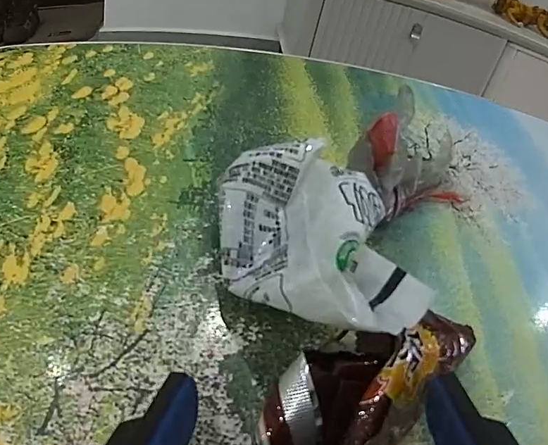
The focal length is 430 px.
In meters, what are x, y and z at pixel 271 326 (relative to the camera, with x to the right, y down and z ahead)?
(-0.001, 0.038, 0.156)

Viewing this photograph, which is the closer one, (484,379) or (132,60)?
(484,379)

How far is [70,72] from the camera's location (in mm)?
275

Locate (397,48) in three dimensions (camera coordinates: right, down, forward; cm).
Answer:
(33.4, -49.6, 111.0)

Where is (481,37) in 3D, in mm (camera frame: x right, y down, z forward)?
(591, -561, 1087)

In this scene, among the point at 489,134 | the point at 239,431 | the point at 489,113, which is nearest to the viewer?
the point at 239,431

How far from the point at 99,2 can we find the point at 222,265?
2058 millimetres

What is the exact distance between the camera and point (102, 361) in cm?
13.5

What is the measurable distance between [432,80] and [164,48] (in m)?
1.07

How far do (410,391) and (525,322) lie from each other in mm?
104

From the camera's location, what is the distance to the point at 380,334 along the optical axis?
0.12 m

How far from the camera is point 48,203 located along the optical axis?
0.603 ft

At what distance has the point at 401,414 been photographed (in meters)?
0.11

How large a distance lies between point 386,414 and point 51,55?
1.104ft

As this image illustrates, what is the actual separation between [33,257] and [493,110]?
0.37 m

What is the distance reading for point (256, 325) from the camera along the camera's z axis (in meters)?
0.15

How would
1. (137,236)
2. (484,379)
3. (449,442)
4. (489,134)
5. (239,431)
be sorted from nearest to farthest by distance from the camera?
(449,442)
(239,431)
(484,379)
(137,236)
(489,134)

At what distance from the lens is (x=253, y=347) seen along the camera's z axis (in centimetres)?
14.9

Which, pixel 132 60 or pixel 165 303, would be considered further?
pixel 132 60

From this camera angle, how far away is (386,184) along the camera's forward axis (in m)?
0.18

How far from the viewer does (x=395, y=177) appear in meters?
0.18

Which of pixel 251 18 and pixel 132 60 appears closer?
pixel 132 60
